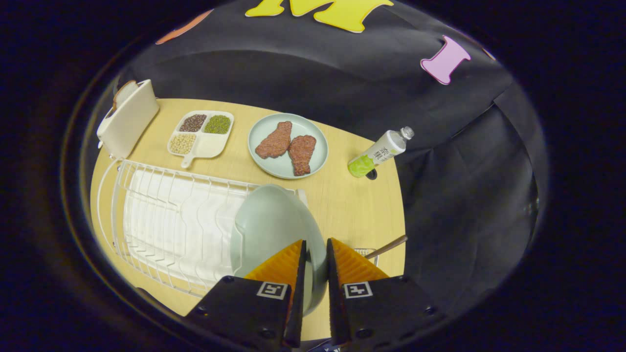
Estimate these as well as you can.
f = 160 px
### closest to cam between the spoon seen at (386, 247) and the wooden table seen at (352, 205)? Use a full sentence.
Comparing how far the spoon seen at (386, 247) and the wooden table seen at (352, 205) are from the camera, the nearer is the spoon.

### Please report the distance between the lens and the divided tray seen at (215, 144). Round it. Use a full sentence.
The camera sees the divided tray seen at (215, 144) at a depth of 33 centimetres.

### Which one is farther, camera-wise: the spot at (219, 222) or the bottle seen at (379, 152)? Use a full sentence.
Of the pair the spot at (219, 222) and the bottle seen at (379, 152), the one farther out is the bottle seen at (379, 152).

